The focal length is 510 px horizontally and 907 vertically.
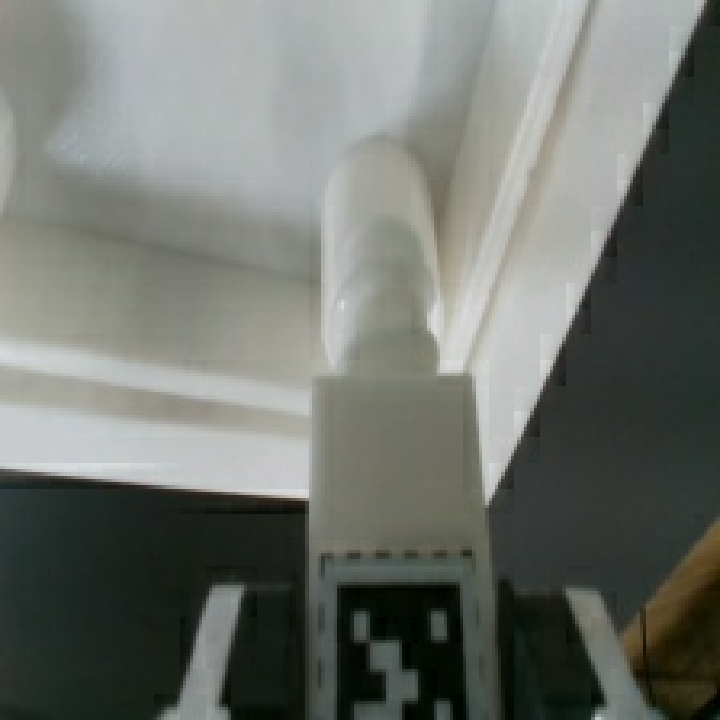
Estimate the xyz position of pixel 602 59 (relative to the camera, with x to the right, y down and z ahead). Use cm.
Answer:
(4.8, -3.4, 10.3)

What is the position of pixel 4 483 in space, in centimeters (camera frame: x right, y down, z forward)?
(-14.8, 3.0, 20.9)

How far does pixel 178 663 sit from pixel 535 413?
0.220m

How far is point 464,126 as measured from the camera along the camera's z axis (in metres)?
0.140

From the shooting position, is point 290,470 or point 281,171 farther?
point 290,470

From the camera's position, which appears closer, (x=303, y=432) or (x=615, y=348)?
(x=303, y=432)

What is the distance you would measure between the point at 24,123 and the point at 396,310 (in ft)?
0.353

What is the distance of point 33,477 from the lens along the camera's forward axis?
0.208 meters

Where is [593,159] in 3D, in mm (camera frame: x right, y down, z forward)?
(51, -25, 114)

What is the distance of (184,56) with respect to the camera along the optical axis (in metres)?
0.127

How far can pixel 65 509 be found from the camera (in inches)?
8.66

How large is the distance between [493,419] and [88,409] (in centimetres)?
12.1

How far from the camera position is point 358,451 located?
81mm

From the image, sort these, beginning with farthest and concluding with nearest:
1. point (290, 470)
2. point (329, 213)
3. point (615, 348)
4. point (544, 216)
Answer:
point (615, 348) > point (290, 470) > point (329, 213) > point (544, 216)

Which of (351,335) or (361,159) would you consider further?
(361,159)

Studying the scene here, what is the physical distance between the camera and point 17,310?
0.136 meters

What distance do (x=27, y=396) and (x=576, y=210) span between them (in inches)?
5.99

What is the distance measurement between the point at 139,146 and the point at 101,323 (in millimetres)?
29

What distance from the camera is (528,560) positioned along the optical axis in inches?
10.38

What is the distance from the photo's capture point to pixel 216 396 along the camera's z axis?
146 mm

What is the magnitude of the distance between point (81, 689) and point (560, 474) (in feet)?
0.937

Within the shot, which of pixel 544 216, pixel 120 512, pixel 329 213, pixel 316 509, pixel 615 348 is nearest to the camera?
pixel 316 509

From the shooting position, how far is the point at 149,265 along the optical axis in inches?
5.88
